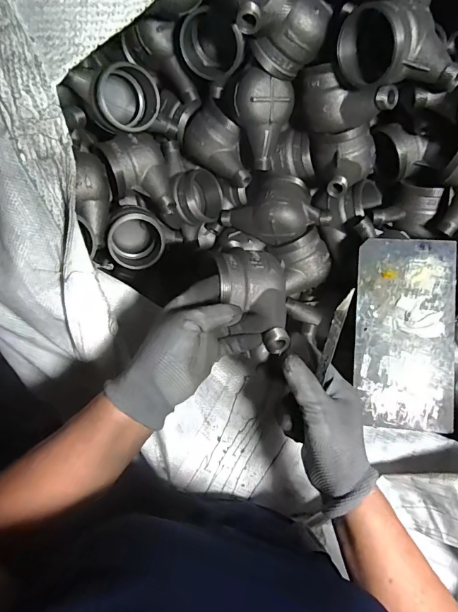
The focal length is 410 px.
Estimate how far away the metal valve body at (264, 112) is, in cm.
58.3
